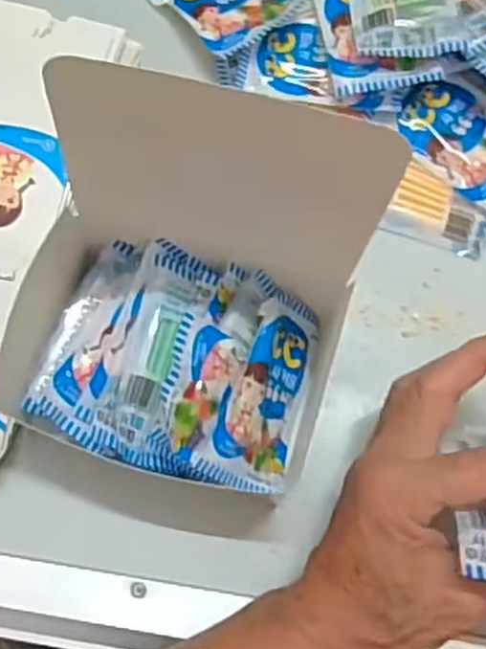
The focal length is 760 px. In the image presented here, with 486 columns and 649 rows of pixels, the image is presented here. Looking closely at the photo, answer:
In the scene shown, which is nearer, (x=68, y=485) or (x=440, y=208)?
(x=68, y=485)

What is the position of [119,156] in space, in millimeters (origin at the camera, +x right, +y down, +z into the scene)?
(-53, -72, 318)

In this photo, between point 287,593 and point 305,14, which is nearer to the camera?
point 287,593

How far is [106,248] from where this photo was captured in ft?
1.344

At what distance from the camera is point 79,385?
0.376m

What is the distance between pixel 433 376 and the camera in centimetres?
34.8

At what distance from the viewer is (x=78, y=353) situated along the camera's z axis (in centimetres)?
38.1

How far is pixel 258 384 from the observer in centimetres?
38.2

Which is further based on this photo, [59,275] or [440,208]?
[440,208]

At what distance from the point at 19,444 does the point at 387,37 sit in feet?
1.039

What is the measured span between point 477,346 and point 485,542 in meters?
0.084

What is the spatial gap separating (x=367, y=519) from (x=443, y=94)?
0.913ft

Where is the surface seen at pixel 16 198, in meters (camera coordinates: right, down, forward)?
(-0.118, -0.066, 0.389)

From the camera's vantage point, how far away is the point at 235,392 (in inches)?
14.69

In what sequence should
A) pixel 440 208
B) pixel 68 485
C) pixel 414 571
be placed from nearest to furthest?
pixel 414 571
pixel 68 485
pixel 440 208

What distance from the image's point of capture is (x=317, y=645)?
0.337m

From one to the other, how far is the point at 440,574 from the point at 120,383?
0.170 metres

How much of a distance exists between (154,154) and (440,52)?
22.5 centimetres

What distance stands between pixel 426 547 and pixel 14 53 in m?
0.328

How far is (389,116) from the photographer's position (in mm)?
466

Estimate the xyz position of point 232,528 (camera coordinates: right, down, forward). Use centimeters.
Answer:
(-0.6, 10.7, 40.9)

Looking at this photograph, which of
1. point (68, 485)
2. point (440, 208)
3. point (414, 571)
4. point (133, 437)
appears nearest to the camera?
point (414, 571)

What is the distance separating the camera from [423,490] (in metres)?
0.321
